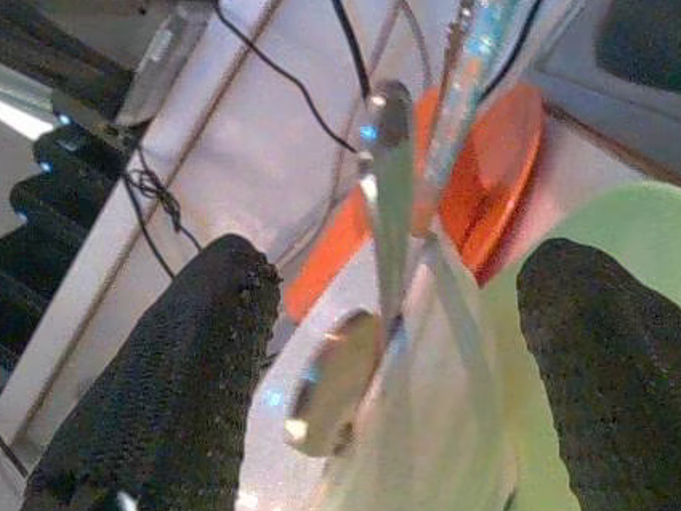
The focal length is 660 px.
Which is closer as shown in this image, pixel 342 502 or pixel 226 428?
pixel 226 428

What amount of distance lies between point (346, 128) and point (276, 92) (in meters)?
0.071

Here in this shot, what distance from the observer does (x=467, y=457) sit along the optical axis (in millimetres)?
166

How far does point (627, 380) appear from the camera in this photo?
7.1cm

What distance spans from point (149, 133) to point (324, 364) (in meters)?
0.502

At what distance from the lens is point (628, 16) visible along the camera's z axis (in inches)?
16.72

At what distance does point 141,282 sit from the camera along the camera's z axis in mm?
654

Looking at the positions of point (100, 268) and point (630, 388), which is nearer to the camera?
point (630, 388)

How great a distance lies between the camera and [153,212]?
61.1 centimetres

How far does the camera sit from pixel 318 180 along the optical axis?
1.940 feet

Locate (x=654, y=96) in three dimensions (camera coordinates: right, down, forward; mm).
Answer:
(137, -69, 279)

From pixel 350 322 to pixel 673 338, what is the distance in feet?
0.231

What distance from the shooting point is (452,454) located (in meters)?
0.161

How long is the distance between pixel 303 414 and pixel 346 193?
1.534 ft

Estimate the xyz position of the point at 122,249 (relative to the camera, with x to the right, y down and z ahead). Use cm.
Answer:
(-21.1, -0.6, 62.7)

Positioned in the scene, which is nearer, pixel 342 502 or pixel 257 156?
pixel 342 502

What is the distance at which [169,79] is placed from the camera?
53.9cm
